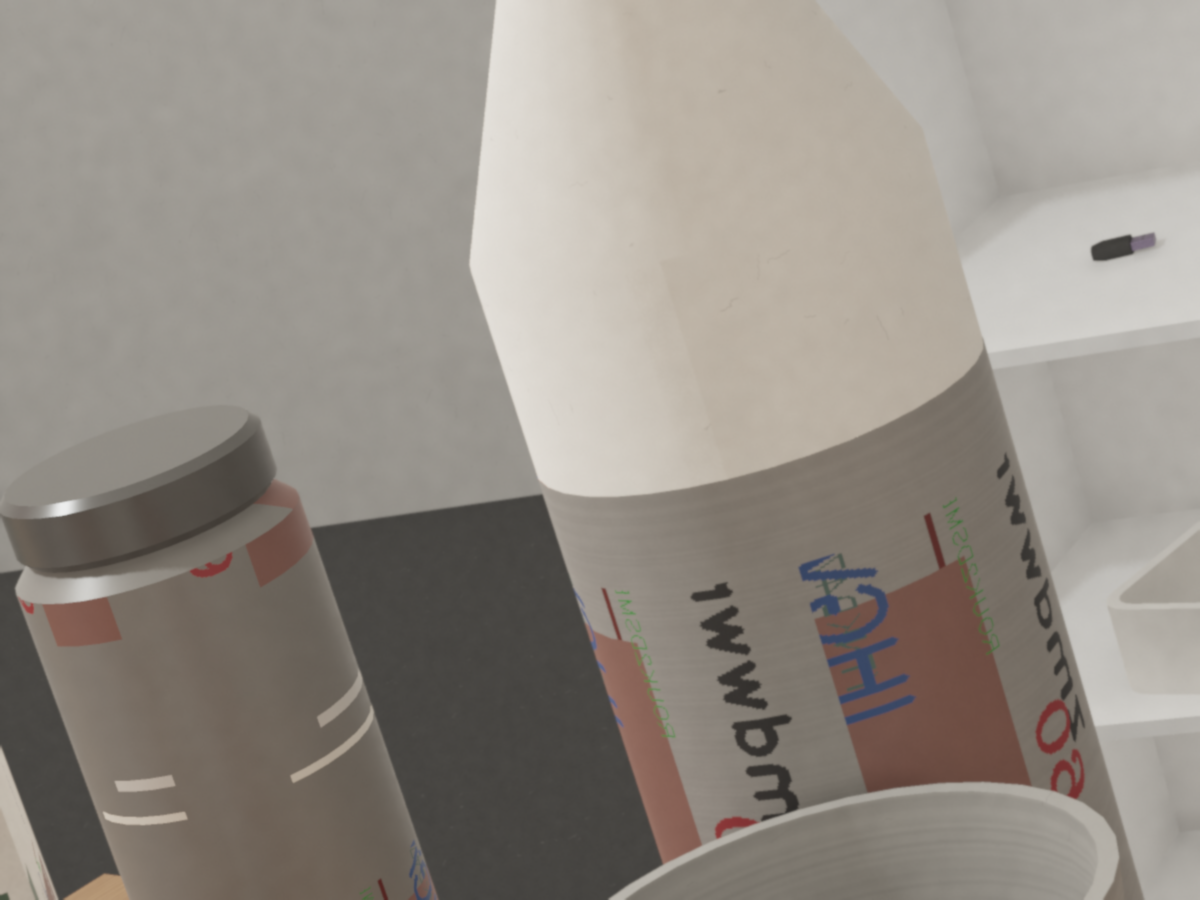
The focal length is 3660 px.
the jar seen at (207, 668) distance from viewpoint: 29.5 in.
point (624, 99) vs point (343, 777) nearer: Point (624, 99).
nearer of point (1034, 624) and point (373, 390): Point (1034, 624).
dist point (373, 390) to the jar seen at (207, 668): 105.4 in.
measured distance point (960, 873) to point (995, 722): 1.1 in.
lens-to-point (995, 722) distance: 22.8 in.
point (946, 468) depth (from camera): 22.5 in.
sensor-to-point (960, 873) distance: 22.2 in.
